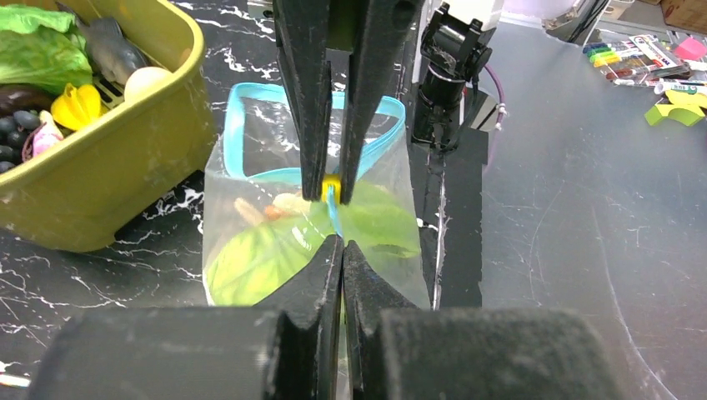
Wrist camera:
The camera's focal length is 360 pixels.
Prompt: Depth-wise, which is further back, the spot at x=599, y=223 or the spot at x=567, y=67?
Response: the spot at x=567, y=67

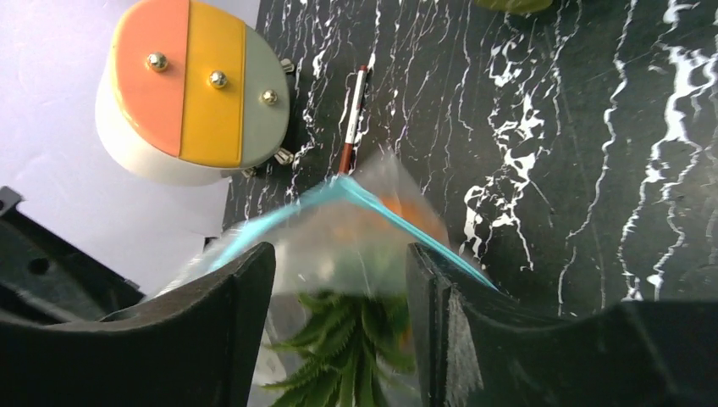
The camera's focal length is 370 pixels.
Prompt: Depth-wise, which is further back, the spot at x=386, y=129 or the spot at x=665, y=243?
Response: the spot at x=386, y=129

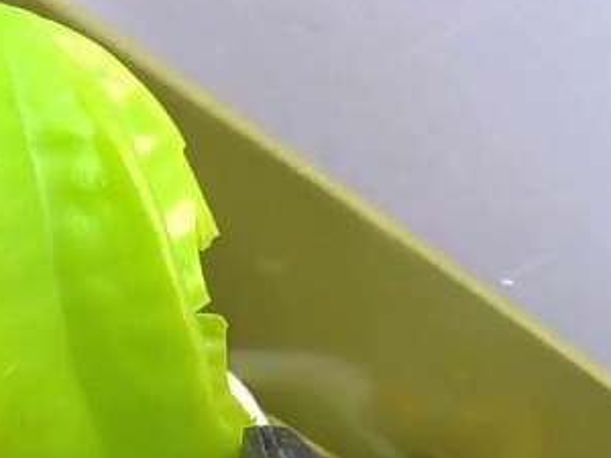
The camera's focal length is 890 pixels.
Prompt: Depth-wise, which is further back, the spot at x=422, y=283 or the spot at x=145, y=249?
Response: the spot at x=422, y=283

